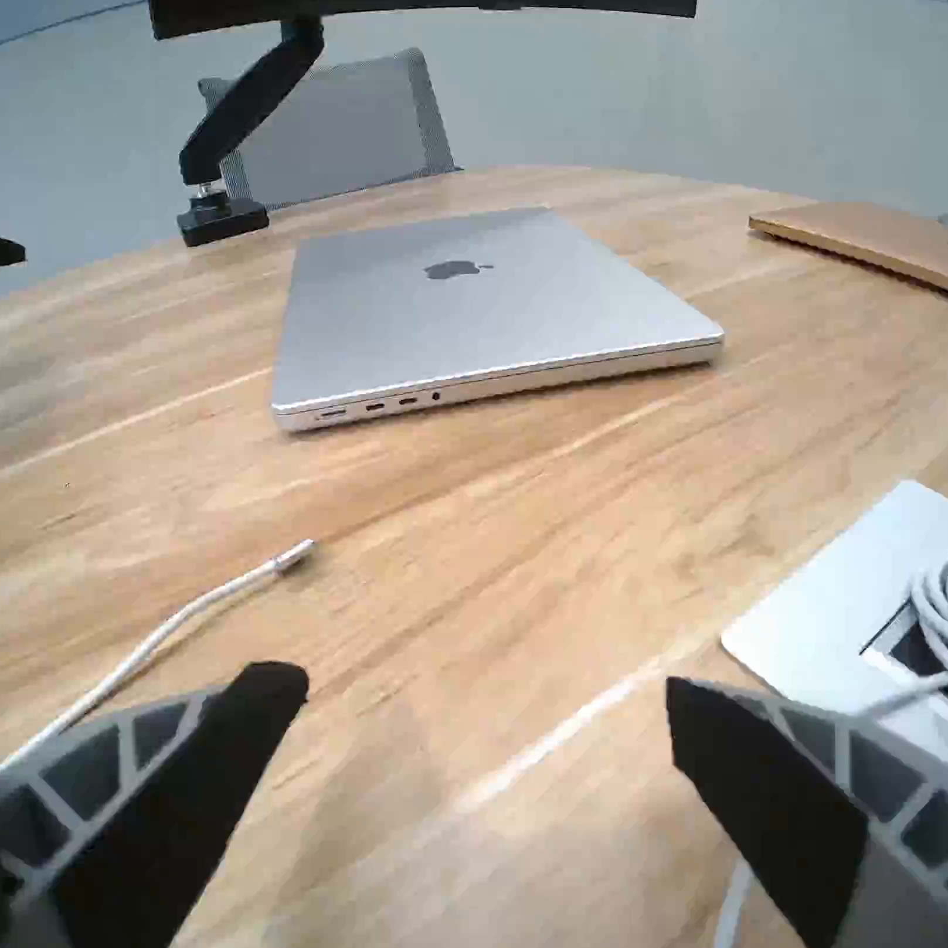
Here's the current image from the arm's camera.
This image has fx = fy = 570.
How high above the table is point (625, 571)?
0.0 inches

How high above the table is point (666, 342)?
0.7 inches

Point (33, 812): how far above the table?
2.8 inches

